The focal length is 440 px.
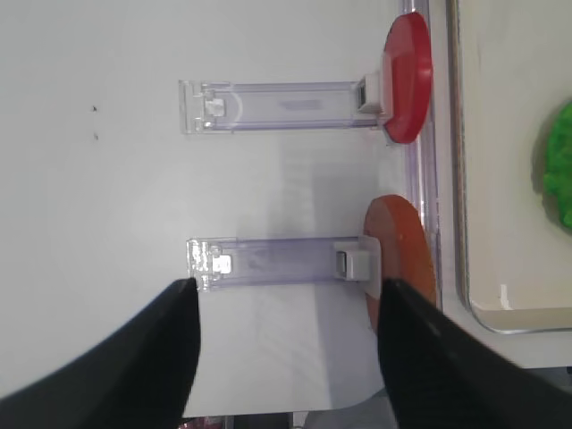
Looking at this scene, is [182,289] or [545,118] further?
[545,118]

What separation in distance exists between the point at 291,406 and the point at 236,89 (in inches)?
9.36

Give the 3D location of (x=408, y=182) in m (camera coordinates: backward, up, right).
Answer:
(-0.332, 0.009, 0.092)

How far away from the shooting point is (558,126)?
12.44 inches

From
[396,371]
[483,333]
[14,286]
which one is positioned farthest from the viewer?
[483,333]

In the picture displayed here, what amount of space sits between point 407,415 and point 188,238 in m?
0.245

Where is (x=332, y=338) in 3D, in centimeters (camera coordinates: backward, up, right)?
(-32.8, -10.7, 3.4)

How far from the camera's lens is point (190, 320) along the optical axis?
0.357 feet

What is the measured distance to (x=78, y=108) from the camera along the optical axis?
316mm

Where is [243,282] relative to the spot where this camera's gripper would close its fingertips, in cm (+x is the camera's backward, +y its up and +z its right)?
(-20.2, -3.7, -3.3)

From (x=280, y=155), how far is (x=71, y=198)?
0.153 m

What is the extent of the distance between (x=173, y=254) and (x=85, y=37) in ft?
0.553

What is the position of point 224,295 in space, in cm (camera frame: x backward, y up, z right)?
(-32.3, -7.4, -4.6)

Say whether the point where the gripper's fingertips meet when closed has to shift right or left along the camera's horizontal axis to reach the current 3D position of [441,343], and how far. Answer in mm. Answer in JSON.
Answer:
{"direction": "right", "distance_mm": 28}

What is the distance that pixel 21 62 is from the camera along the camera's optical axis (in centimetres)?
31.4

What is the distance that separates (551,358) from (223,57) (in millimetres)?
337

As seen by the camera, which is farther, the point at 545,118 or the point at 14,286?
the point at 545,118

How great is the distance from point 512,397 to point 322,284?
26.4 cm

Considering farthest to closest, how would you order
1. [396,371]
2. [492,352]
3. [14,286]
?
1. [14,286]
2. [396,371]
3. [492,352]

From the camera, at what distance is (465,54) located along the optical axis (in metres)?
0.336

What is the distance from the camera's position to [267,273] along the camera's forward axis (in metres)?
0.325

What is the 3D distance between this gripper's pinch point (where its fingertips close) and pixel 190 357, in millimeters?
30

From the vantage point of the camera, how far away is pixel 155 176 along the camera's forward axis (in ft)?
1.048

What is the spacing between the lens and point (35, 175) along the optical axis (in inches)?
12.37

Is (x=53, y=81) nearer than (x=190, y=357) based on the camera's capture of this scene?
No

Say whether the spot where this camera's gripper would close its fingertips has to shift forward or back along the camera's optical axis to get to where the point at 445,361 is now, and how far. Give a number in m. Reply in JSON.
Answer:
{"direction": "back", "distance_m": 0.044}

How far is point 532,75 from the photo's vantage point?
339 millimetres
